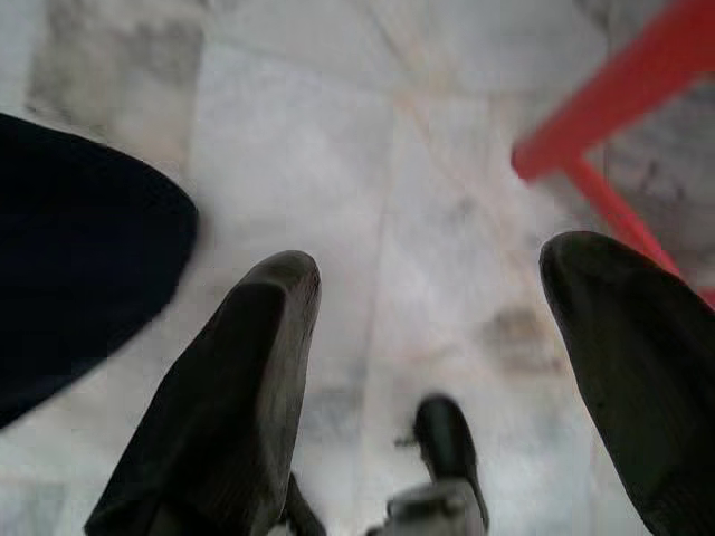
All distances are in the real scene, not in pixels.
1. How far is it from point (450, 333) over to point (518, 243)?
The distance is about 16.3 centimetres.
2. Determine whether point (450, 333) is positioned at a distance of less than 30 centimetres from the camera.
No
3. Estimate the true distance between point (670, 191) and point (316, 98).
I'd say 53.4 centimetres.
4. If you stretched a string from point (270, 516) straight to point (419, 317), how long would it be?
Just about 59.6 centimetres.
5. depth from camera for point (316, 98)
Depth: 70.6 centimetres.
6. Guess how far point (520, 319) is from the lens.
Depth: 63.6 centimetres.
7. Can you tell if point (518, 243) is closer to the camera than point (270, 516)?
No
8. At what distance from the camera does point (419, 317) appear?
I'd estimate 65.1 centimetres.
